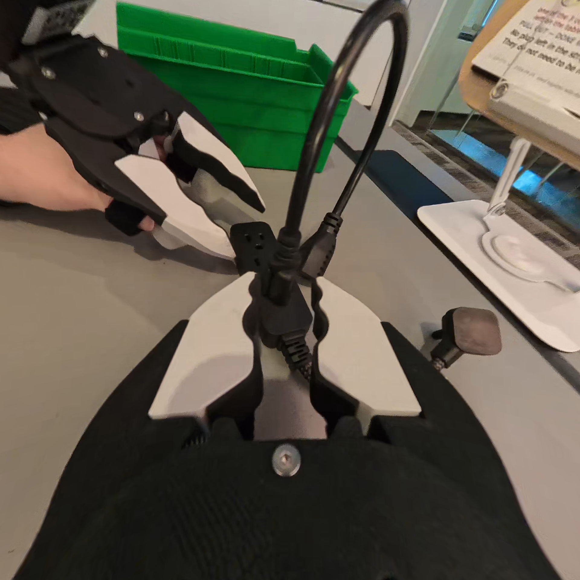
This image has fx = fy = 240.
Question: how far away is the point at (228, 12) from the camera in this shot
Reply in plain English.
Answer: In this image, the depth of the point at (228, 12) is roughly 194.4 centimetres.

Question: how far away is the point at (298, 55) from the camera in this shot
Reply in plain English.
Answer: In this image, the depth of the point at (298, 55) is roughly 39.2 centimetres.

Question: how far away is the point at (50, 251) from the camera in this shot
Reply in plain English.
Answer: In this image, the depth of the point at (50, 251) is roughly 20.3 centimetres.

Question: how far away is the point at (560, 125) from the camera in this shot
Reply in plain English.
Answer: In this image, the depth of the point at (560, 125) is roughly 18.6 centimetres.

